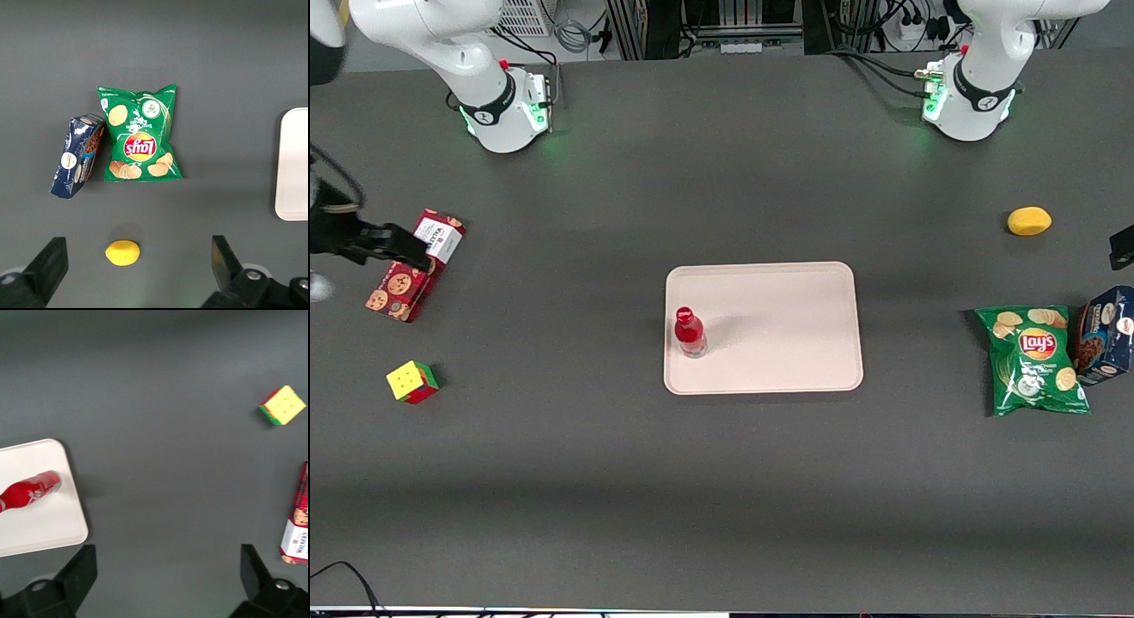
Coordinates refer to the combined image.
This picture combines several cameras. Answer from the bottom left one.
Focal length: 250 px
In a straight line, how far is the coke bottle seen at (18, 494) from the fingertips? 43.8 centimetres.
